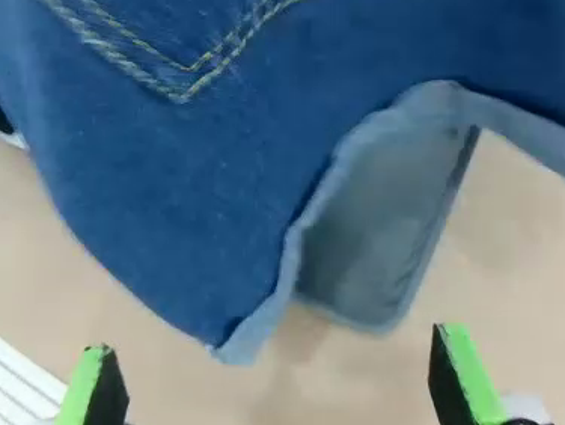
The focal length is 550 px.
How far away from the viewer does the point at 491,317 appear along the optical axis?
0.423m

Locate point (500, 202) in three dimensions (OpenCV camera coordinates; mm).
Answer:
(188, -8, 446)

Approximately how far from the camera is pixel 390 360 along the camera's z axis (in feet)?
1.389

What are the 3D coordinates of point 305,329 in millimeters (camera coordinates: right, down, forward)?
(18, 95, 437)

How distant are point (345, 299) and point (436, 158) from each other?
0.142m

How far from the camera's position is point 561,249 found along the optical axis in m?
0.429

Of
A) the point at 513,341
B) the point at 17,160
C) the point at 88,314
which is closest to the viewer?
the point at 513,341

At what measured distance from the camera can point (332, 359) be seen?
42.9cm

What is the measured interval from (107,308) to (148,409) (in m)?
0.095

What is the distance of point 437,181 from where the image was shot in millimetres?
451

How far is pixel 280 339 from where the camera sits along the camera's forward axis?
0.437 m

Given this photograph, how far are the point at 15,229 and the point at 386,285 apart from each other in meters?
0.349

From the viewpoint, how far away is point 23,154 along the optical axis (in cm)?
50.6

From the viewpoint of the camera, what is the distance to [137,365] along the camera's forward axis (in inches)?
17.49

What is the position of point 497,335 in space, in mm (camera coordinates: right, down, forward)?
(176, 101, 418)

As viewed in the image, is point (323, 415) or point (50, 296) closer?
point (323, 415)

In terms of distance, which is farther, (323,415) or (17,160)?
(17,160)

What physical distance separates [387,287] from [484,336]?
91 millimetres

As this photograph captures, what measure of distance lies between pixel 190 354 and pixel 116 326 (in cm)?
7.1

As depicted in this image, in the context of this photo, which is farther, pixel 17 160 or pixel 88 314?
pixel 17 160

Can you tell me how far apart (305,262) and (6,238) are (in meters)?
0.290

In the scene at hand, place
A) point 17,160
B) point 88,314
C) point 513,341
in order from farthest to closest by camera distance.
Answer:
point 17,160 > point 88,314 > point 513,341

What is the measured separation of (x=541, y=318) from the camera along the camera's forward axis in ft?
1.367
